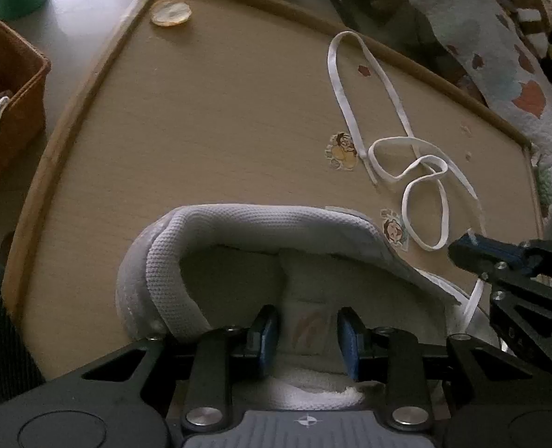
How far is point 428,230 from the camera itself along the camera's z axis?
10.47 inches

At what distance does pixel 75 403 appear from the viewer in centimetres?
5.9

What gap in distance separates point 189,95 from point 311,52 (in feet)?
0.402

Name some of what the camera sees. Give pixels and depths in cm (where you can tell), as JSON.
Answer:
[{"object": "small cartoon sticker", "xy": [342, 150], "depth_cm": 25.9}, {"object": "pale grey mesh-lined shoe", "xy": [239, 245]}]

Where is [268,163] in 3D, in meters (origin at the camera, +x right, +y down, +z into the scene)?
(-0.005, -0.041, 0.233)

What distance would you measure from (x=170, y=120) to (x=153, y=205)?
60 millimetres

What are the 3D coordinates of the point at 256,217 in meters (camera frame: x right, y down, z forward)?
(-0.007, -0.002, 0.125)

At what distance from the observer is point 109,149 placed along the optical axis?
0.197m

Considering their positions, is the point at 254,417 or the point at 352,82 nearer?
the point at 254,417

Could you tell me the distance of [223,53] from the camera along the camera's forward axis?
24.9 centimetres

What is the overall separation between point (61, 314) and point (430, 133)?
332mm

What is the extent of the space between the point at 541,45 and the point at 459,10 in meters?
0.331

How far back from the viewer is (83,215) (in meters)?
0.181

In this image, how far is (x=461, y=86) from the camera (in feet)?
3.385

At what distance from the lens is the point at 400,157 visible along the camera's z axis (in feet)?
0.919

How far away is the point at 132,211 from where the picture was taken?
19.2 cm

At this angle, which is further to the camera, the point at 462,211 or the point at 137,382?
the point at 462,211
